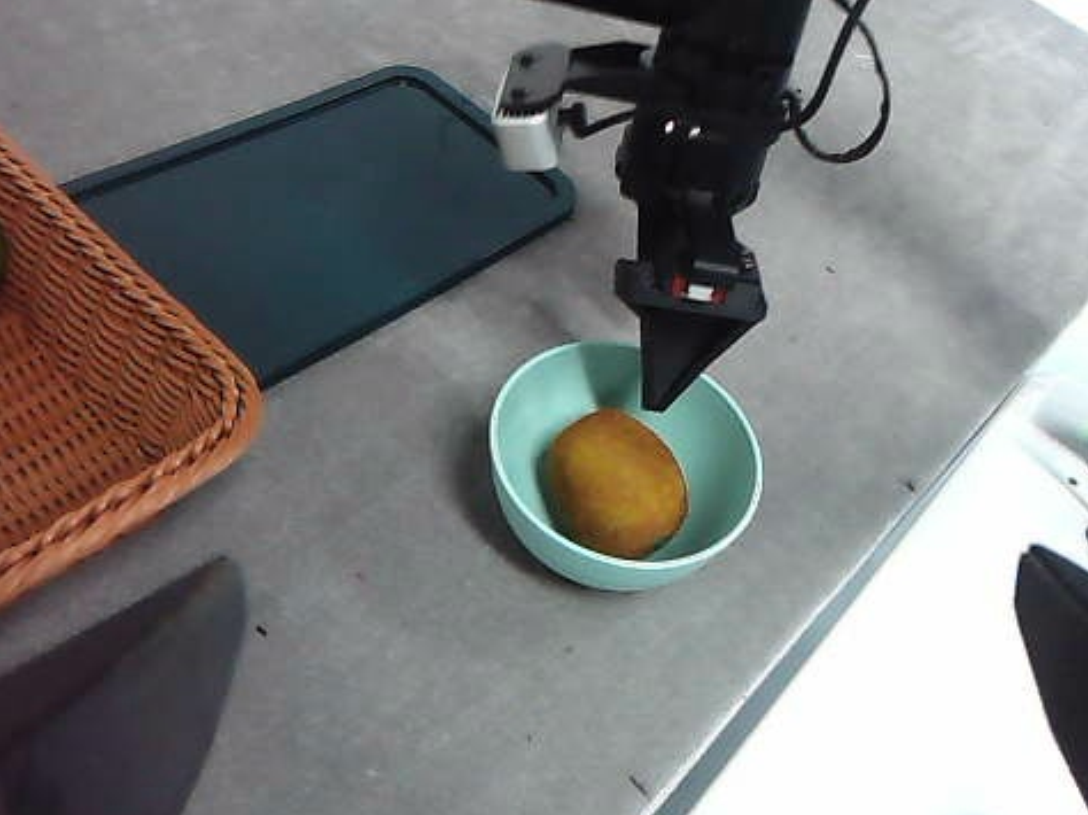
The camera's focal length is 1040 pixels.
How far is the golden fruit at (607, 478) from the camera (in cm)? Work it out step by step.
True size ≈ 6.8 cm
Opposite edges: (567, 425), (658, 546)
Size in pixels = sqrt((658 - 567)^2 + (546 - 425)^2) = 151 px
Distance from the camera = focal length * true size / size in pixels = 1040 * 6.8 / 151 = 46.8 cm
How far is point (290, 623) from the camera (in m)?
0.414
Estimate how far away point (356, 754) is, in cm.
38.7
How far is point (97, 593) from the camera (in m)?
0.403
